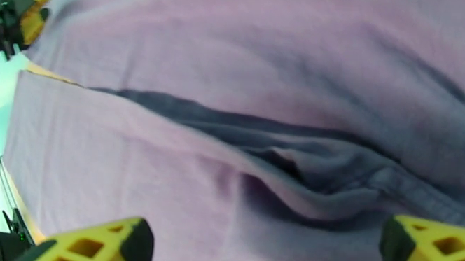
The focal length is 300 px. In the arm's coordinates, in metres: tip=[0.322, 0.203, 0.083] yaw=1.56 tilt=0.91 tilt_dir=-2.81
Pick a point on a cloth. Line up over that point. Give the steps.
Cloth: pixel (274, 100)
Where the gripper would land: (319, 222)
Gap right in the image ~ -0.026 m
Gap up in the image ~ 0.073 m
Image right, in the arm's axes = (cos(yaw), sin(yaw)) = (cos(1.56), sin(1.56)) = (0.011, 1.000)
Image up, in the arm's axes = (-sin(yaw), cos(yaw)) = (-1.000, 0.011)
Move = gap right * image right + gap up * image up = -0.026 * (0.011, 1.000) + 0.073 * (-1.000, 0.011) = (-0.073, -0.025) m
Target = tip + move = (0.322, 0.203) + (-0.073, -0.025) = (0.249, 0.178) m
Length of the move = sqrt((-0.073)**2 + (-0.025)**2) = 0.077 m
Lined up before the move (within 0.02 m)? 0.077 >= 0.02, so no
